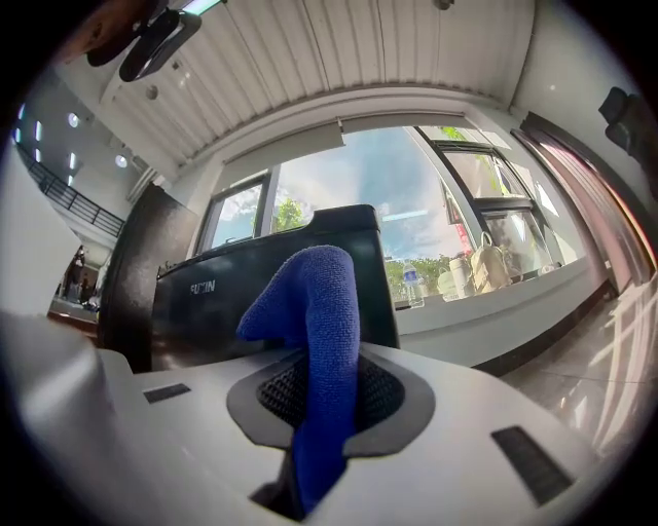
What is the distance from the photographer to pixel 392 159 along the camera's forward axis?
51.08 inches

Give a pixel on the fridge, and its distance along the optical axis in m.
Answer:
(236,298), 0.142 m

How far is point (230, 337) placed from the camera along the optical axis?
0.413 feet

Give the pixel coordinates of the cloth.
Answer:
[314,339]

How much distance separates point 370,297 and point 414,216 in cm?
122.0

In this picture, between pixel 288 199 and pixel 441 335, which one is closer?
pixel 441 335

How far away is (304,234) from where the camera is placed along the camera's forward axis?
0.490 ft

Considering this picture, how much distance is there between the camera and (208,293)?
148 mm

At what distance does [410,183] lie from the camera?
1184 millimetres

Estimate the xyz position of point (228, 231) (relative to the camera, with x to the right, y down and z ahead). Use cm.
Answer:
(-109.1, -34.1, 141.4)

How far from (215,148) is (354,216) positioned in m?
2.835

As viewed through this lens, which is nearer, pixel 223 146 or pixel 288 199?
pixel 288 199

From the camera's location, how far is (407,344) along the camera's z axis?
52.4 cm

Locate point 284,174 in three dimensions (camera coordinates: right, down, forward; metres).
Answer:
(-0.528, -0.968, 1.480)

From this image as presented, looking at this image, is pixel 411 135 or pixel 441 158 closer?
pixel 441 158

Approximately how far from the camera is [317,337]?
0.242ft

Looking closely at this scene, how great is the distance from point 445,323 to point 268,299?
66.3 cm

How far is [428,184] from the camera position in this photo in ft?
3.798

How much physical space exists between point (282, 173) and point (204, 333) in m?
1.779
